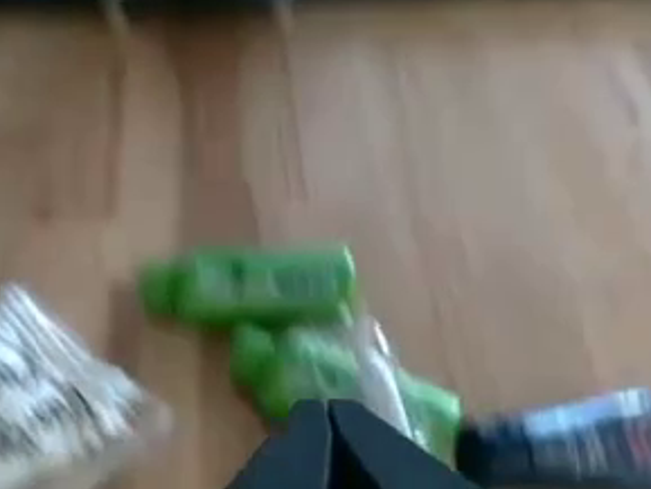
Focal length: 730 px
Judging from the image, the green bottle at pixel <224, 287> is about 10 centimeters long.
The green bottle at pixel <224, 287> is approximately 3 centimeters in width.
